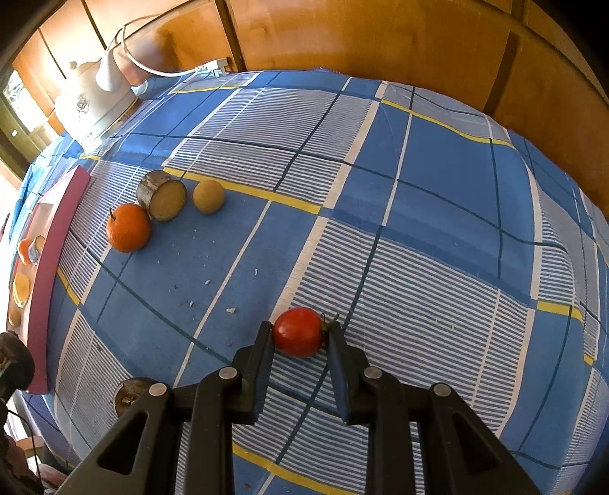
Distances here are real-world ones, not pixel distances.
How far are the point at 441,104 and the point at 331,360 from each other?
11.41 inches

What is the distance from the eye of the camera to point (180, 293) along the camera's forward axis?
0.141 metres

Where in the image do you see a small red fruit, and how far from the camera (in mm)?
(299,332), 107 mm

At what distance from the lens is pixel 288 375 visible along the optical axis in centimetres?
11.6

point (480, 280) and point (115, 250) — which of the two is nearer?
point (480, 280)

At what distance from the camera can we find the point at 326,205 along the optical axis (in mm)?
151

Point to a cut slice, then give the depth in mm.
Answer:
(164, 196), 145 mm

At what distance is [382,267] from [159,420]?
13.1 cm

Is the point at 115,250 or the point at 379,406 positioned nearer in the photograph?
the point at 379,406

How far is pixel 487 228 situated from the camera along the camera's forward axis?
0.429 ft

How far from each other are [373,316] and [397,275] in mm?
29

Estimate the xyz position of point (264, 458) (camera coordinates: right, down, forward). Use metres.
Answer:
(-0.020, 0.107, 0.097)

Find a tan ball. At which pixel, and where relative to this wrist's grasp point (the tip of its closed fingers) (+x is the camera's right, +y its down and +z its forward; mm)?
[208, 196], offset (-64, -85, 21)

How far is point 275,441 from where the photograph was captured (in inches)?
3.98

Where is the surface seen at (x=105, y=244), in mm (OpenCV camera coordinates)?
(-185, -21, 166)

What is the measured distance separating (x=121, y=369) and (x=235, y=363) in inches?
4.59

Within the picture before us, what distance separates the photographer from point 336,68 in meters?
0.239

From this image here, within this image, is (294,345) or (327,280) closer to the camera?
(294,345)

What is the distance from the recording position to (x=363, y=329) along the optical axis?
12.1 centimetres

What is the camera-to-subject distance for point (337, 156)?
0.545 ft
